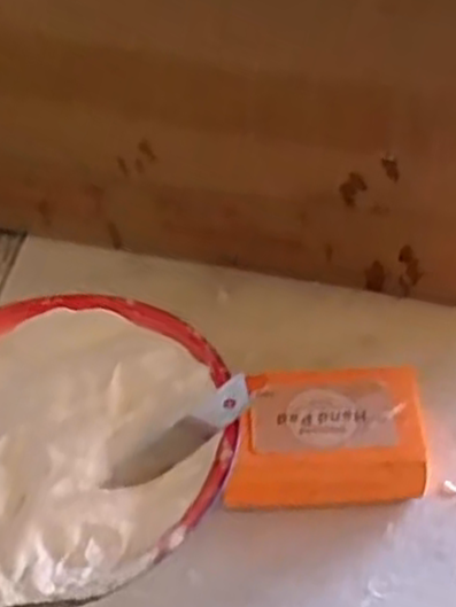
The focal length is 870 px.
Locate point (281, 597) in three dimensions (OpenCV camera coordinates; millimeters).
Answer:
(24, 126, 380)

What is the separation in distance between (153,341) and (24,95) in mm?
154

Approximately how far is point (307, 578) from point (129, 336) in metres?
0.141

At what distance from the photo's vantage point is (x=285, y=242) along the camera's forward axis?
50.4 cm

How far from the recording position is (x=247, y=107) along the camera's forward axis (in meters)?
0.425

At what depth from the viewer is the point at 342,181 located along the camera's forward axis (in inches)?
17.58

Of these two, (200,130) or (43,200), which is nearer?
(200,130)

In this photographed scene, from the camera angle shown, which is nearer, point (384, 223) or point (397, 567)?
point (397, 567)

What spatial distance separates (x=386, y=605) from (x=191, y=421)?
0.115 m

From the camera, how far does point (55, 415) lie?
39.8 centimetres

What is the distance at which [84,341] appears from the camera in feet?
1.408

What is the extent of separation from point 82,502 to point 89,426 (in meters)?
0.037

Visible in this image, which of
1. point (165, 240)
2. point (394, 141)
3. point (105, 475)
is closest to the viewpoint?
point (105, 475)

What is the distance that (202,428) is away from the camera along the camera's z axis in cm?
38.9

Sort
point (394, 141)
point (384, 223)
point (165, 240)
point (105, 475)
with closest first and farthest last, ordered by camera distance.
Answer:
point (105, 475)
point (394, 141)
point (384, 223)
point (165, 240)

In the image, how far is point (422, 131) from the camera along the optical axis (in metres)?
0.410

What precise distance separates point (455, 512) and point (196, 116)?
23.0 cm

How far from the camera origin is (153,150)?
469 millimetres

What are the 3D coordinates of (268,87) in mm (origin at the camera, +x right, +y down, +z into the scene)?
(19, -103, 414)

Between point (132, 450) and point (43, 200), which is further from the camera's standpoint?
point (43, 200)

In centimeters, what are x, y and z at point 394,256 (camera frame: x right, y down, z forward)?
(9.3, -2.6, 48.2)

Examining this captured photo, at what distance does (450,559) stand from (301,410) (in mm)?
93

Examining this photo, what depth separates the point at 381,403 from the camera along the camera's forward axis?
41.2 centimetres
